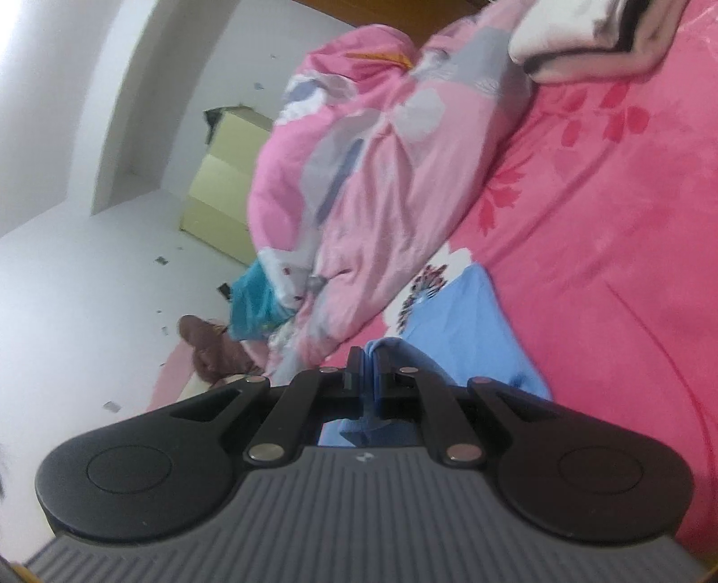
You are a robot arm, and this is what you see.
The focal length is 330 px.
Please compare the spot at pixel 124,405 and the spot at pixel 557,415 and say which is nearer to the camera. Answer: The closer one is the spot at pixel 557,415.
what is distance between the spot at pixel 79,246 and the spot at pixel 629,189
Use mm. No need to be exact. Answer: They're about 2691 mm apart.
The spot at pixel 259,143 is how far from the camera, in mm? No need to be exact. Answer: The depth is 2191 mm.
Please tell me the depth of the spot at pixel 629,189 as seen from the camera. Use mm. No need to be exact. Answer: The camera is 207 mm from the spot at pixel 629,189.
What's the distance from my viewpoint to the spot at pixel 273,257, in mm? No need to be exact. Answer: It's roughly 932 mm from the lens.
Depth to the spot at pixel 79,246, please. Use mm. No need to be exact. Answer: 1716 mm.
i need the depth for the spot at pixel 455,193
Use mm. No need to be exact. Answer: Estimated at 517 mm.
